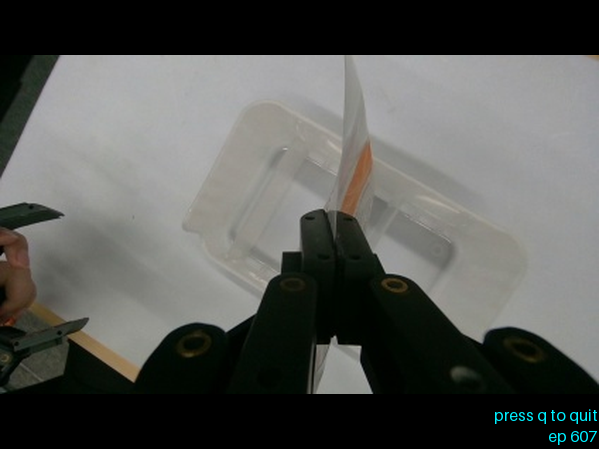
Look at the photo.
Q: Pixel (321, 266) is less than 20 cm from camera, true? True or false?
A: true
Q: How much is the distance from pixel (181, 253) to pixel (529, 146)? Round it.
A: 37 cm or so.
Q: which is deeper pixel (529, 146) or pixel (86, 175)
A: The more distant is pixel (86, 175).
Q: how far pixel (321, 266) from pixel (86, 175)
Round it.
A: roughly 38 cm
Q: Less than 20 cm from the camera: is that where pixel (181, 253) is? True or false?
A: false
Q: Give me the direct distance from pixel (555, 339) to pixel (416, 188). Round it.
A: About 22 cm.
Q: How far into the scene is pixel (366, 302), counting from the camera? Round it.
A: Estimated at 8 cm.
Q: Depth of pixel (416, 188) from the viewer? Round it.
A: The camera is 23 cm from pixel (416, 188).
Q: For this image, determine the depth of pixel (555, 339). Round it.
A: Somewhere near 29 cm.
